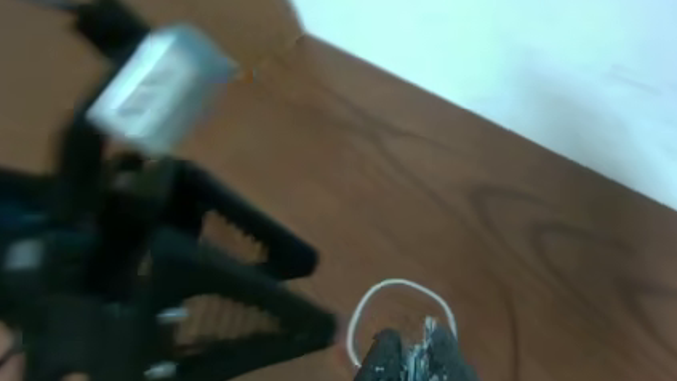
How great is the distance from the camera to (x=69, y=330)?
16.9 centimetres

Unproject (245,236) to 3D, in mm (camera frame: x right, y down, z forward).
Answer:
(-43, 22, 255)

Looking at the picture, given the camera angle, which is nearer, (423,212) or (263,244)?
(263,244)

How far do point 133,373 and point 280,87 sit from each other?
0.755 m

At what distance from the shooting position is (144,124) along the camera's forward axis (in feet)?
0.575

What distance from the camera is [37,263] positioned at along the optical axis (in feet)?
0.615

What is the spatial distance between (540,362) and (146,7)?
737mm

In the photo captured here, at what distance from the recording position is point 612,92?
462 mm

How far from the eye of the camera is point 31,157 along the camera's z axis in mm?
830

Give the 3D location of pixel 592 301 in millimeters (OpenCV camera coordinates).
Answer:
(243, 107, 469)

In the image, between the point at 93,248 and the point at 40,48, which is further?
the point at 40,48

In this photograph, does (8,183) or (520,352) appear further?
(520,352)

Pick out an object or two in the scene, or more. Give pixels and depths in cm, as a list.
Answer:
- wall (663, 32): 38.0 cm

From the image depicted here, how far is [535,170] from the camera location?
59.2cm

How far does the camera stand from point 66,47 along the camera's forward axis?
788 millimetres

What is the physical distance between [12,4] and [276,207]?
1.436ft

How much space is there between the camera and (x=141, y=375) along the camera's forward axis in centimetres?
17.7

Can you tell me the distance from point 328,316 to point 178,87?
97 millimetres
